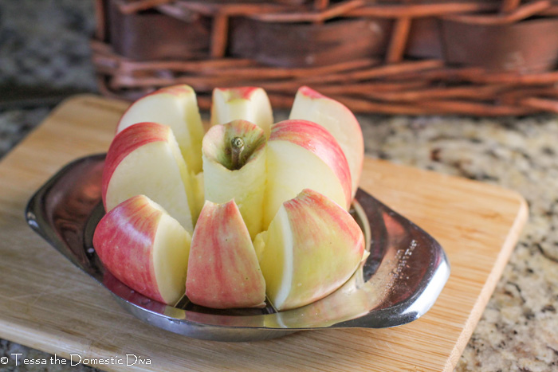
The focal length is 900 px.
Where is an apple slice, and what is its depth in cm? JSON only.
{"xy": [308, 249], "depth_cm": 37.3}
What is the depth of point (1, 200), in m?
0.486
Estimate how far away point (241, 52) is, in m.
0.556
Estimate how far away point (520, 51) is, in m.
0.557
